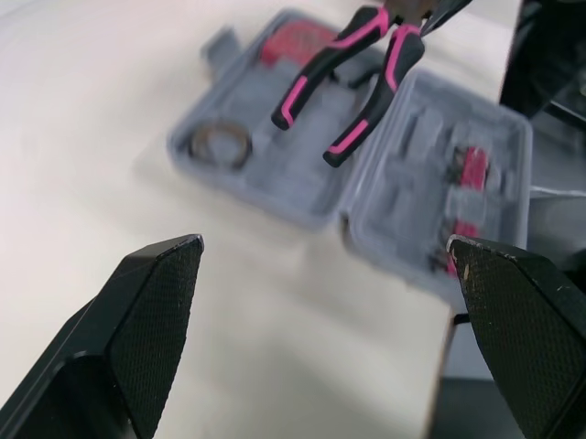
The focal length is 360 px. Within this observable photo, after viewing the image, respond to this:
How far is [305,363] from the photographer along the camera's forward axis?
0.651 ft

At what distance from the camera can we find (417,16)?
0.23 meters

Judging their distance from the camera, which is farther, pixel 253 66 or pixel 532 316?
pixel 253 66

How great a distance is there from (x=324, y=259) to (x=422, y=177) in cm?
10.4

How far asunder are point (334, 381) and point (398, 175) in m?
0.15

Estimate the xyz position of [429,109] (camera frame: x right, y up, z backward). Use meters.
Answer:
(0.119, 0.096, -0.313)

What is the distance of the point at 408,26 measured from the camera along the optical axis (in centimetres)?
22.4

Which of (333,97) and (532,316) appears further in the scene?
(333,97)

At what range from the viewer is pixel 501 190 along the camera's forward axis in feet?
0.92

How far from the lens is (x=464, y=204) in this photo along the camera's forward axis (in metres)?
0.26

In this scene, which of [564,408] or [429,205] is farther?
[429,205]

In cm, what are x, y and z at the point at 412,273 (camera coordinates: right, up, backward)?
(7.2, -3.3, -21.8)

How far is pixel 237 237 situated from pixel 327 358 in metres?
0.09

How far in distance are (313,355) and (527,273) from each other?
15.0cm

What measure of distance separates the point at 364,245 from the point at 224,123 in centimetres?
13.4

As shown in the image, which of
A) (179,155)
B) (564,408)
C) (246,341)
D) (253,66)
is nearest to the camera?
(564,408)

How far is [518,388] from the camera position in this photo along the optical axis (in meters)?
0.07

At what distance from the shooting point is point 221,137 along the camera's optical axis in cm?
25.4

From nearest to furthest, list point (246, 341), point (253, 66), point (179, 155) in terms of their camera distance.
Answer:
point (246, 341), point (179, 155), point (253, 66)

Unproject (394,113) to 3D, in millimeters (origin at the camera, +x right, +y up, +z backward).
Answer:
(82, 86, -294)

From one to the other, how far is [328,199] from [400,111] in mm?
112

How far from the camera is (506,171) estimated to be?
0.29m

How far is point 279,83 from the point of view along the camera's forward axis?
0.30m
